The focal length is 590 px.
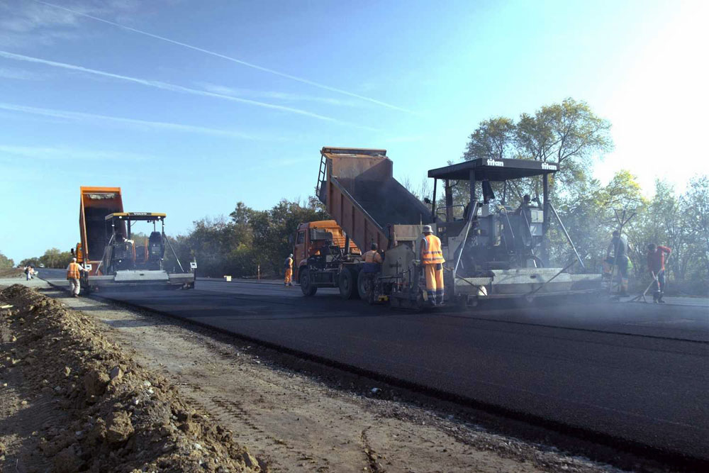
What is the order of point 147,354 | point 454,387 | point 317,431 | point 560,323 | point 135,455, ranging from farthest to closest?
1. point 560,323
2. point 147,354
3. point 454,387
4. point 317,431
5. point 135,455

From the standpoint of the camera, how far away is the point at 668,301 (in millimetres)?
13031

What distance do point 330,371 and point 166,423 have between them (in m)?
2.65

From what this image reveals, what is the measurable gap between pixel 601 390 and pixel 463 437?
1.56 m

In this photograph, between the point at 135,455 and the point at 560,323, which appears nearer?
the point at 135,455

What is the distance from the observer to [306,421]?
4.26 metres

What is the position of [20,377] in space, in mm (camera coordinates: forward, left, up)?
(5789, 3270, -1383)

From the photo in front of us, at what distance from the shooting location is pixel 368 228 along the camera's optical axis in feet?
44.2

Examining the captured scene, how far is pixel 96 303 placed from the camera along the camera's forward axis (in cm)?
1571

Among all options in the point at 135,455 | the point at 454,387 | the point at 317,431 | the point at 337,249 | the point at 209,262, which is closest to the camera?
the point at 135,455

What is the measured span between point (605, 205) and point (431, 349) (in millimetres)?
20531

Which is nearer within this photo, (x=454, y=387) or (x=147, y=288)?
(x=454, y=387)

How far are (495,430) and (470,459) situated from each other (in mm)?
638

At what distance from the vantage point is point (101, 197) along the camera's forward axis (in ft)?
68.2

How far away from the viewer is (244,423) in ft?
13.9

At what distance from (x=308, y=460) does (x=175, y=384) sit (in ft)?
8.35

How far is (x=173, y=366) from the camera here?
21.4 ft

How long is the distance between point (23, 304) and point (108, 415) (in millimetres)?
11412

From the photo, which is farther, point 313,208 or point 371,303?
point 313,208

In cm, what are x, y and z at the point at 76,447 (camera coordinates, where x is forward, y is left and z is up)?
(351, 166, -125)

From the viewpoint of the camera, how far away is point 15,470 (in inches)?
132

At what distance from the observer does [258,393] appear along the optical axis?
204 inches

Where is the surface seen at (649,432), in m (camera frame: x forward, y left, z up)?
(3.69, -1.85, -1.22)
